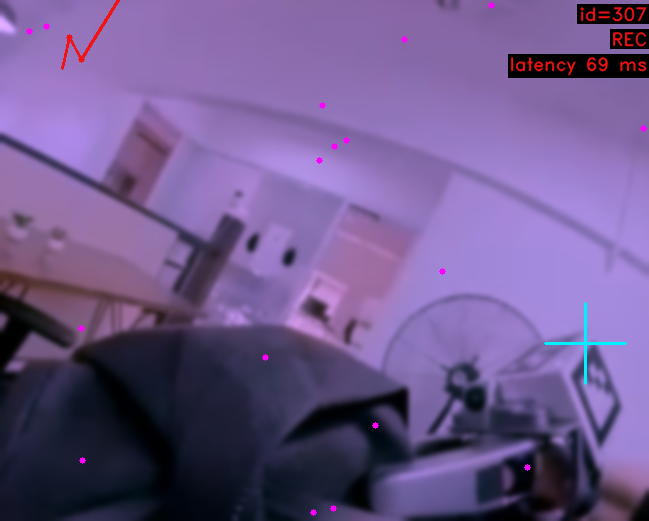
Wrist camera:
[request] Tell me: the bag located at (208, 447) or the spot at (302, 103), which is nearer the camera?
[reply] Going with the bag located at (208, 447).
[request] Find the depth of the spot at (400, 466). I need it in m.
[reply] It's roughly 0.16m from the lens.
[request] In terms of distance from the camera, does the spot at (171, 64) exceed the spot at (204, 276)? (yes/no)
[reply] yes
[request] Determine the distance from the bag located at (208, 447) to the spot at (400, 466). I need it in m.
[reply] About 0.12m, straight-line.
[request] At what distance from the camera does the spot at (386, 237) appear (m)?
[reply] Close to 4.39m.
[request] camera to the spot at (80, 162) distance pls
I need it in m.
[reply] Somewhere near 3.53m.
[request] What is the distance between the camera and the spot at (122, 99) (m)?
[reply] Estimated at 3.60m.
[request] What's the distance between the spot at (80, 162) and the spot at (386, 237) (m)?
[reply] It's about 3.79m.
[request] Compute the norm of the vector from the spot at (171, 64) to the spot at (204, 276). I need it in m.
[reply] Around 2.28m, point to point.
